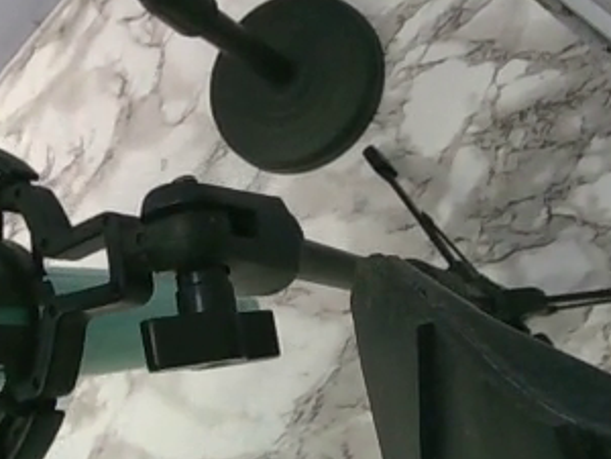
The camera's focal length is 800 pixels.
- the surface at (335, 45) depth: 0.455m
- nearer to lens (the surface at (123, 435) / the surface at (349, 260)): the surface at (349, 260)
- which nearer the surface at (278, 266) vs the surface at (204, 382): the surface at (278, 266)
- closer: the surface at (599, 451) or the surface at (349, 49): the surface at (599, 451)
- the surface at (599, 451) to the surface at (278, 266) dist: 0.103m
